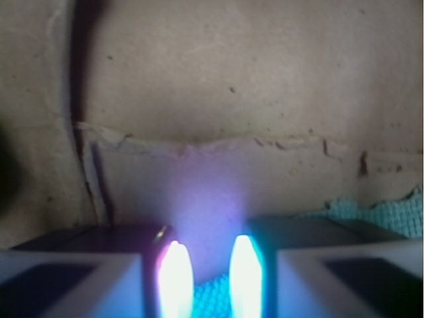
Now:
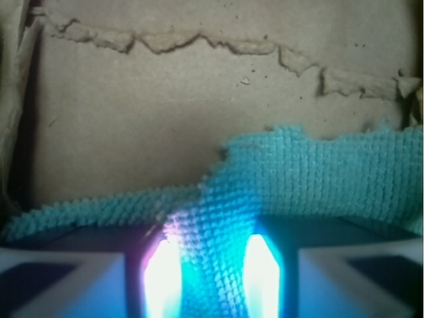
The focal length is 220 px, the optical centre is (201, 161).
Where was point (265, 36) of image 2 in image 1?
[310, 130]
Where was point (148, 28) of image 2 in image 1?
[199, 135]
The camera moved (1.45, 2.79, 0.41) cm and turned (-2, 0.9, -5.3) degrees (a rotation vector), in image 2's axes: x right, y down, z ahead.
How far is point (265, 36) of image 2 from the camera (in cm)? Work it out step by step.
In image 1: (310, 130)
Lens distortion: small
Corrected for the turn = (310, 130) rotated by (2, -0.9, 5.3) degrees = (309, 132)
Disparity in y = 132 − 36 = 96 px
Pixels from centre = 132 − 161 = -29 px
Depth = (focal length × move down − pixels from centre × move ahead) ÷ disparity = (220 × 2.79 − (-29) × 0.41) ÷ 96 = (613.8 − (-11.89)) ÷ 96 = 625.69 ÷ 96 = 6.5 cm
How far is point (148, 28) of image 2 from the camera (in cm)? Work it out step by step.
In image 1: (199, 135)
Lens distortion: too large to triangulate
Depth by eye ≈ 6.1 cm
